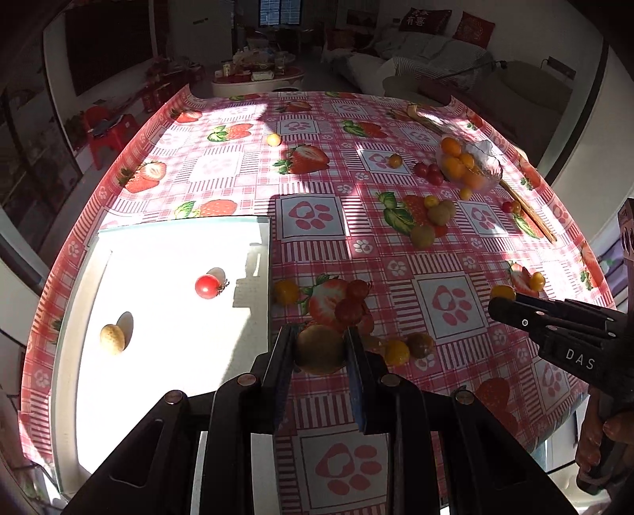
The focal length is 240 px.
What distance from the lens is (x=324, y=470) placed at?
0.428 ft

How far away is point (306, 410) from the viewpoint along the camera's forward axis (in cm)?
15.6

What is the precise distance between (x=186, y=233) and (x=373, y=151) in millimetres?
304

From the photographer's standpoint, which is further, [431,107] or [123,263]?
[431,107]

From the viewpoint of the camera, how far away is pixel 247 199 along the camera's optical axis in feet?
0.885

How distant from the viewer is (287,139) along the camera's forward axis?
0.358 m

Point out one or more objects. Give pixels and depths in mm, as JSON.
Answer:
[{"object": "white tray", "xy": [158, 343], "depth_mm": 166}, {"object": "brown fruit", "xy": [319, 348], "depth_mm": 105}, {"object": "red tomato", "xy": [207, 285], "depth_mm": 183}]

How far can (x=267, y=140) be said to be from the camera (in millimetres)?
335

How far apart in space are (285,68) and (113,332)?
6.825 feet

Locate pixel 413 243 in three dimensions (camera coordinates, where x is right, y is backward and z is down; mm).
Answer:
(102, -250, -30)

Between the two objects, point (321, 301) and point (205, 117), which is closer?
point (321, 301)

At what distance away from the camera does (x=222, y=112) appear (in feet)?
1.424

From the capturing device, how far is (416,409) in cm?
6.2

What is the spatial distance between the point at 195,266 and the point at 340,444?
0.196 metres

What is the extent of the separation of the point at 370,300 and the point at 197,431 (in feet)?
0.567

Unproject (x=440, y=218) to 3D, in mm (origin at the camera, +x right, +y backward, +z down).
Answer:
(142, -258, -61)

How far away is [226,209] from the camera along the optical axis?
25.9 centimetres

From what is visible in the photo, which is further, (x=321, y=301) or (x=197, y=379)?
(x=321, y=301)
